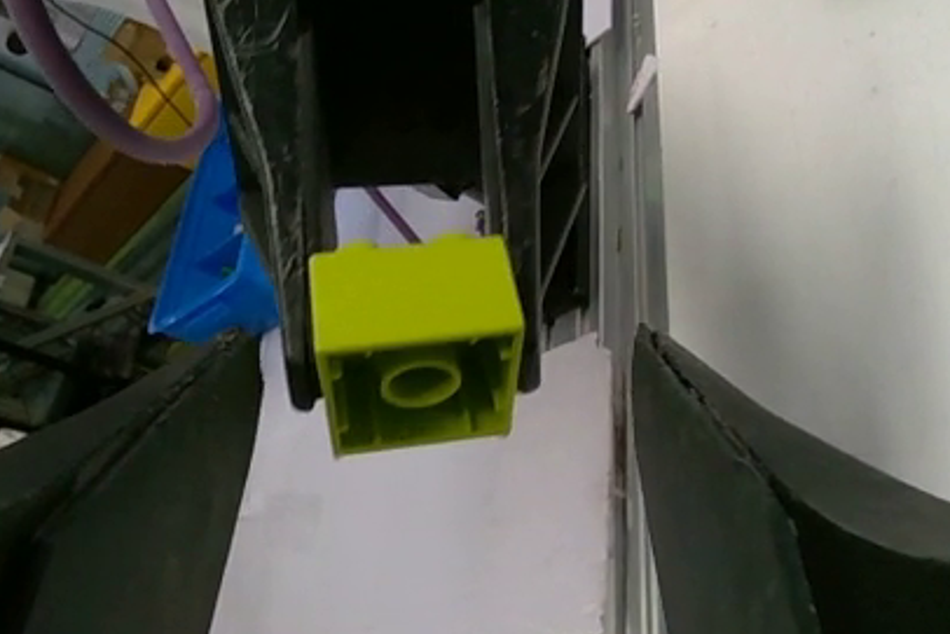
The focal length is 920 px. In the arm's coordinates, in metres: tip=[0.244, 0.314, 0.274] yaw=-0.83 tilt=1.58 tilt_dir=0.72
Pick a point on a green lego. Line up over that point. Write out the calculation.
Green lego: pixel (420, 324)
Spot straight below the gripper: (446, 345)
Error right in the picture: about 0.004 m
Error up in the picture: about -0.003 m
Picture right, in the arm's axes = (cos(yaw), sin(yaw)) = (cos(-0.83), sin(-0.83)) = (0.675, -0.738)
Picture up, in the arm's axes = (-sin(yaw), cos(yaw)) = (0.738, 0.675)
Move = error right * picture right + error up * picture up = 0.004 * (0.675, -0.738) + (-0.003) * (0.738, 0.675) = (0.000, -0.005) m
New position = tip + move = (0.244, 0.314) + (0.000, -0.005) = (0.244, 0.309) m
Length of the move = sqrt(0.000^2 + (-0.005)^2) = 0.005 m
Lined up before the move (within 0.02 m)? 0.005 < 0.02, so yes
